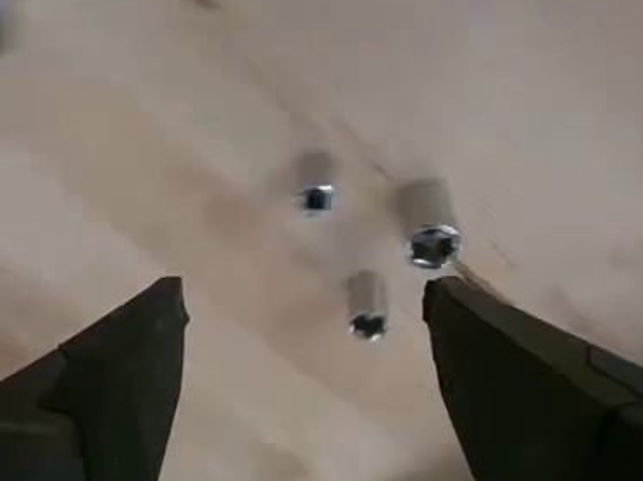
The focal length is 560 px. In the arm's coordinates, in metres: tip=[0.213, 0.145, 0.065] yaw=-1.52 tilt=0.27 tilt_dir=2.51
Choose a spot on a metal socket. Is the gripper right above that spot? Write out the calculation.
Metal socket: at (314, 164)
Going straight down, the gripper lands at: (337, 128)
Offset right in the picture ≈ -0.006 m
Offset up in the picture ≈ -0.013 m
Picture right, in the arm's axes = (cos(yaw), sin(yaw)) = (cos(-1.52), sin(-1.52)) = (0.051, -0.999)
Picture up, in the arm's axes = (-sin(yaw), cos(yaw)) = (0.999, 0.051)
Move = offset right × picture right + offset up × picture up = -0.006 × (0.051, -0.999) + (-0.013) × (0.999, 0.051) = (-0.013, 0.005) m
Goal = tip + move = (0.213, 0.145) + (-0.013, 0.005) = (0.200, 0.150) m
Distance to move = √((-0.013)² + 0.005²) = 0.014 m
Lined up (within 0.02 m)? 0.014 < 0.02, so yes
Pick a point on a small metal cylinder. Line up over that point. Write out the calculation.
Small metal cylinder: at (430, 226)
Going straight down, the gripper lands at: (337, 128)
Offset right in the picture ≈ 0.031 m
Offset up in the picture ≈ -0.021 m
Picture right, in the arm's axes = (cos(yaw), sin(yaw)) = (cos(-1.52), sin(-1.52)) = (0.051, -0.999)
Picture up, in the arm's axes = (-sin(yaw), cos(yaw)) = (0.999, 0.051)
Move = offset right × picture right + offset up × picture up = 0.031 × (0.051, -0.999) + (-0.021) × (0.999, 0.051) = (-0.019, -0.032) m
Goal = tip + move = (0.213, 0.145) + (-0.019, -0.032) = (0.194, 0.113) m
Distance to move = √((-0.019)² + (-0.032)²) = 0.037 m
Lined up before moving (within 0.02 m)? 0.037 ≥ 0.02, so no
